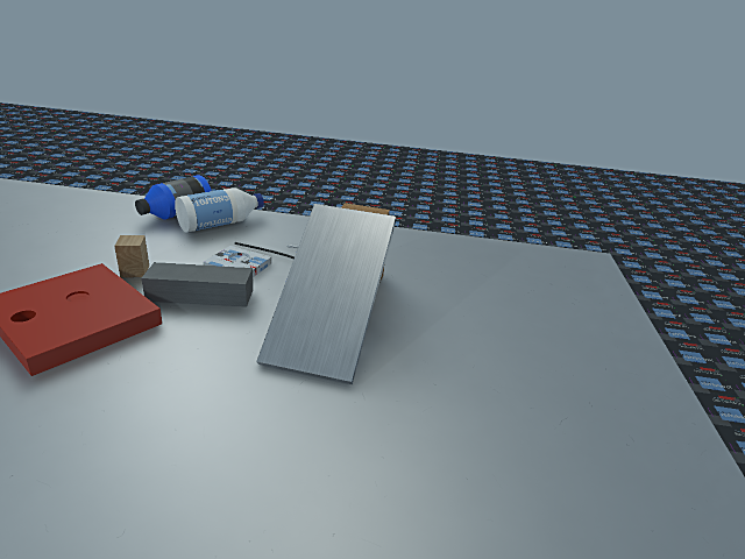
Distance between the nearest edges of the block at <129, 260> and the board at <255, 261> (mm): 88
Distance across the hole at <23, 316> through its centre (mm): 28
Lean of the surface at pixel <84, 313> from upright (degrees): 90
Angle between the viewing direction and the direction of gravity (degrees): 61
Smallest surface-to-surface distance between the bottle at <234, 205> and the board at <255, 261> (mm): 94
